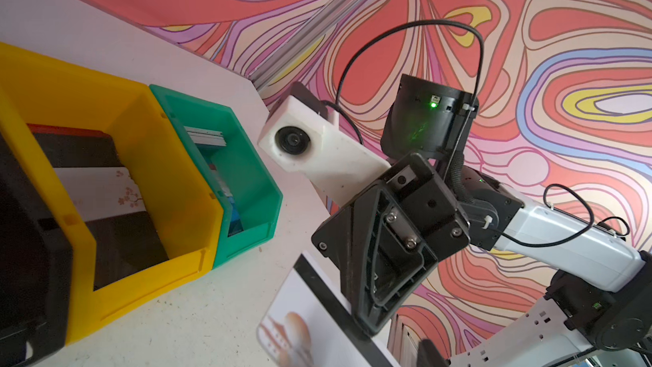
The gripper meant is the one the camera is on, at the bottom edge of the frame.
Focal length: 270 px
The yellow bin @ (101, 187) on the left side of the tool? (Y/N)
Y
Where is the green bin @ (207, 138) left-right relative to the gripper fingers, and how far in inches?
left by 8.2 in
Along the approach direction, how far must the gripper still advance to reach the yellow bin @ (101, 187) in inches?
around 6.4 in
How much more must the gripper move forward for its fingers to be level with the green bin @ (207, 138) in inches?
around 11.4 in
